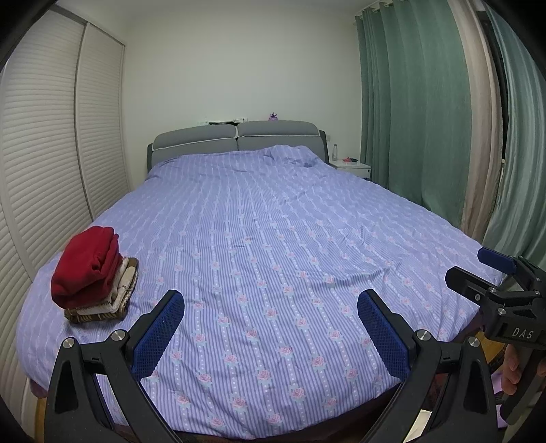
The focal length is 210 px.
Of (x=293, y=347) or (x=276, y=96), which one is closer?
(x=293, y=347)

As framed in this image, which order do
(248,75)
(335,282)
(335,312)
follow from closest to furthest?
(335,312), (335,282), (248,75)

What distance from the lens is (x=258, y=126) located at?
192.8cm

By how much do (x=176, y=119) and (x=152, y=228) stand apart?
1.790 metres

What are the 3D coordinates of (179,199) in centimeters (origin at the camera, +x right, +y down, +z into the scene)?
(-43.0, -15.5, 92.3)

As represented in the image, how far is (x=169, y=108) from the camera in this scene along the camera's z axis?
5.864ft

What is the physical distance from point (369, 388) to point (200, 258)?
47.7 cm

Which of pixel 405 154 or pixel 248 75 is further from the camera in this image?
pixel 248 75

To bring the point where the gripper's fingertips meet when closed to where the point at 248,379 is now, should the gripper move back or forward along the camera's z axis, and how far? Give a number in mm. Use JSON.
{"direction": "forward", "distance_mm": 141}

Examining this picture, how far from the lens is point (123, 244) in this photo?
0.569m

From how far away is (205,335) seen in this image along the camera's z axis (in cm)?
33.3

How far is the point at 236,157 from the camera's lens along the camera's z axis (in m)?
1.635

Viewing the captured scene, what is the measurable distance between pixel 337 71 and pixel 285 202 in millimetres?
2145

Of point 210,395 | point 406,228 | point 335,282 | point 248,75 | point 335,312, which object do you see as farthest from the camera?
point 248,75

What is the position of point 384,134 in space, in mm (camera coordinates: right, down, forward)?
(1176, -1005, 1766)

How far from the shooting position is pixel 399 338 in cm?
6.5

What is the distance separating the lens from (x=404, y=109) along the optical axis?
138.0cm

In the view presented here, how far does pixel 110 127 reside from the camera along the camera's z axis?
58.63 inches

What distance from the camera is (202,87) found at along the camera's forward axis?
5.794 ft

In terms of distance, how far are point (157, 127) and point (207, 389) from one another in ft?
7.871

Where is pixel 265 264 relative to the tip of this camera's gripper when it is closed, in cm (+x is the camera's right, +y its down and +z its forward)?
(-1.1, 4.3, 36.8)

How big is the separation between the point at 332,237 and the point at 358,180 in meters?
0.768

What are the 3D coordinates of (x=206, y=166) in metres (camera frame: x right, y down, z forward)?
(-0.480, -0.495, 1.496)

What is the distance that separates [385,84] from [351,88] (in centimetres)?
52.0

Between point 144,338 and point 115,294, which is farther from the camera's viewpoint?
point 115,294

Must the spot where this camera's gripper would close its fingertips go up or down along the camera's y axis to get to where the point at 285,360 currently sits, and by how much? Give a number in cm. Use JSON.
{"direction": "down", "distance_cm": 17.6}

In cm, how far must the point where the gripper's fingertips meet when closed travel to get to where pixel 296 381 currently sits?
24.4
